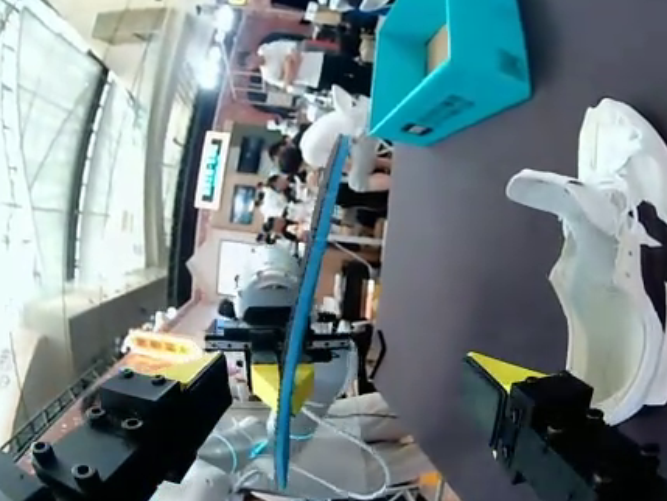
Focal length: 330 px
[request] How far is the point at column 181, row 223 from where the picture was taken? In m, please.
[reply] 6.61 m
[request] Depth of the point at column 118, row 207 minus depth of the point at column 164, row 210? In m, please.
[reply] -0.92 m
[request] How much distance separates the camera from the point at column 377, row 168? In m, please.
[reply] 2.77 m
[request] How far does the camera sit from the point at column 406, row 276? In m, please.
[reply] 0.77 m
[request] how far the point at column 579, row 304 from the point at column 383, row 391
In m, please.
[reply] 0.72 m
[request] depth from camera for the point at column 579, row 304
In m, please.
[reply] 0.20 m
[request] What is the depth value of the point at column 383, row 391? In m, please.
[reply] 0.83 m
